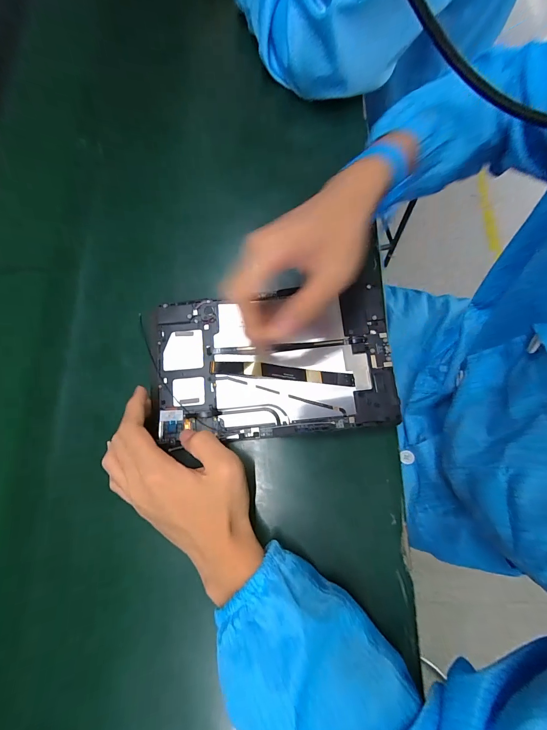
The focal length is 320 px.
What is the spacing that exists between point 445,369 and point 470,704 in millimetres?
317

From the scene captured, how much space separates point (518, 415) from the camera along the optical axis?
266 mm

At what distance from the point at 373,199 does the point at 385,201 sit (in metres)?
0.025

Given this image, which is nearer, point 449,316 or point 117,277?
point 117,277

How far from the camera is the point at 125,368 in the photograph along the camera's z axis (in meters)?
0.340

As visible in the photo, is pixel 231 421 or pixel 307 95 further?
pixel 307 95

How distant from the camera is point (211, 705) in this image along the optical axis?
0.908 ft

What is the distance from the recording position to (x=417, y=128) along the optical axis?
281mm

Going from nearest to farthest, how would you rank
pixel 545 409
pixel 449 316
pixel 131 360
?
pixel 545 409, pixel 131 360, pixel 449 316

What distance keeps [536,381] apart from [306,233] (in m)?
0.214

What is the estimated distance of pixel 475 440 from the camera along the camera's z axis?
30.4 centimetres

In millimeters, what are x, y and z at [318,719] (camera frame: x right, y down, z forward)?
(30, 236, 213)

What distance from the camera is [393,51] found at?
0.394 meters

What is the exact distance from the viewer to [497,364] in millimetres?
307

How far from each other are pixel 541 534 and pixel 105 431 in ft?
1.218

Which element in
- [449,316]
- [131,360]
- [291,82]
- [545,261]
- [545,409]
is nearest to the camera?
[545,409]

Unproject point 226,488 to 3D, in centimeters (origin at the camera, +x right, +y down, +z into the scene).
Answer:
(-3.7, 9.9, 25.6)

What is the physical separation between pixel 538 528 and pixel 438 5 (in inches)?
22.88

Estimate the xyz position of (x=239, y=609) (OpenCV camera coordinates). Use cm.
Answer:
(-2.5, 17.9, 23.5)

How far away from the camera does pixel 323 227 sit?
251mm

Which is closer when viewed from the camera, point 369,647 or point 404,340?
point 369,647

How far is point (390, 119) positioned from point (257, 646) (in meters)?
0.446

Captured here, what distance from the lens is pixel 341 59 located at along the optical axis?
0.369 m
